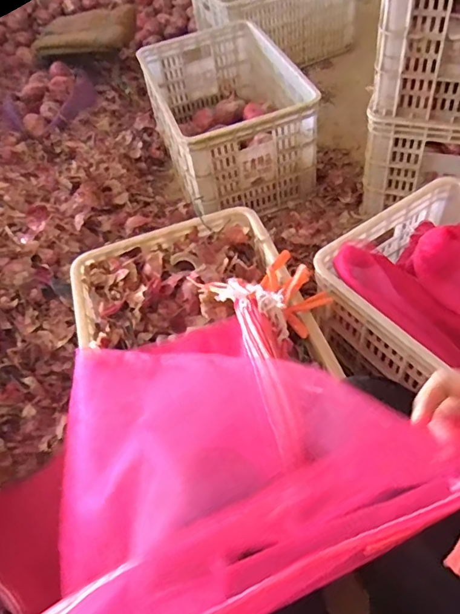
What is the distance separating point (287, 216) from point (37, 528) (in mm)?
939

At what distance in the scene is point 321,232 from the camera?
1.239 meters

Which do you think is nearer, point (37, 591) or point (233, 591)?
point (233, 591)

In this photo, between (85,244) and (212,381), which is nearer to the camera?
(212,381)

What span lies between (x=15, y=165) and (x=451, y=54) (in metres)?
1.283

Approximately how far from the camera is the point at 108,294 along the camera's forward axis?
869 mm

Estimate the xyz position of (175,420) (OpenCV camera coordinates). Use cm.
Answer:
(-6.4, 13.2, 56.5)

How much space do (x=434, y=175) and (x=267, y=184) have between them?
1.356ft

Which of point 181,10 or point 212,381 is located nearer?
point 212,381

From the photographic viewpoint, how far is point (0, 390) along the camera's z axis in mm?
868

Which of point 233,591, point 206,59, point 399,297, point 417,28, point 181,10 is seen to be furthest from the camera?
point 181,10

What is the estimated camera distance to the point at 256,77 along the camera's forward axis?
5.118 feet

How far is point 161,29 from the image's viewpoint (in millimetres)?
2182

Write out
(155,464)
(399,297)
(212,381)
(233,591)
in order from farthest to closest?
(399,297)
(212,381)
(155,464)
(233,591)

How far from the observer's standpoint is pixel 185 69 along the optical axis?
153.4 cm

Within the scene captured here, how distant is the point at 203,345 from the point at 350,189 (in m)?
0.794

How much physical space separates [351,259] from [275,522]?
0.489 meters

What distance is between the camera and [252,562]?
0.395 metres

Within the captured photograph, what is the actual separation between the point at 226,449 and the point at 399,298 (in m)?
0.389

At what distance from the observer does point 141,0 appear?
2.293 metres

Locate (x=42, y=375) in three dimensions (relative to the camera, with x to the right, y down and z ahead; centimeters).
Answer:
(-34.9, 12.7, 90.6)

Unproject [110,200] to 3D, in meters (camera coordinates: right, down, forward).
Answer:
(-0.336, -0.300, 1.366)

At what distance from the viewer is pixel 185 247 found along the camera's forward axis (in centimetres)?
91.8
